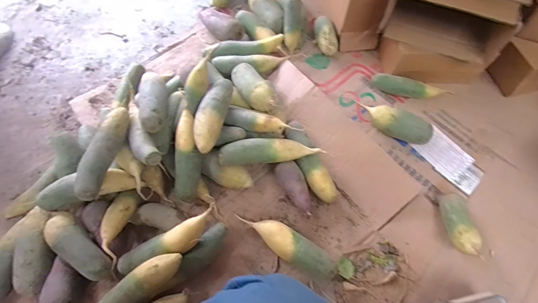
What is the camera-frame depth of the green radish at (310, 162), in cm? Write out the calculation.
Edges: (288, 122), (331, 202)
Physical span across the view ~ 23.4 cm
Apparent span = sqrt((331 - 288)**2 + (202 - 122)**2) = 91 px
Focal length ~ 290 px
Depth = focal length * physical span / apparent span = 290 * 23.4 / 91 = 74.6 cm
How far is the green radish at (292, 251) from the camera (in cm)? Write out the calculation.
Edges: (235, 214), (332, 278)
Physical span across the view ~ 26.6 cm
Apparent span = sqrt((332 - 235)**2 + (278 - 214)**2) = 116 px
Depth = focal length * physical span / apparent span = 290 * 26.6 / 116 = 66.5 cm
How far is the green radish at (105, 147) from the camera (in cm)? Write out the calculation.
Edges: (125, 107), (78, 198)
Physical span across the view ~ 22.3 cm
Apparent span = sqrt((125 - 78)**2 + (198 - 107)**2) = 102 px
Depth = focal length * physical span / apparent span = 290 * 22.3 / 102 = 63.4 cm
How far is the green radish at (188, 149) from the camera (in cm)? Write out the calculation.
Edges: (188, 110), (185, 202)
Physical span across the view ~ 21.4 cm
Apparent span = sqrt((188 - 185)**2 + (202 - 110)**2) = 92 px
Depth = focal length * physical span / apparent span = 290 * 21.4 / 92 = 67.5 cm
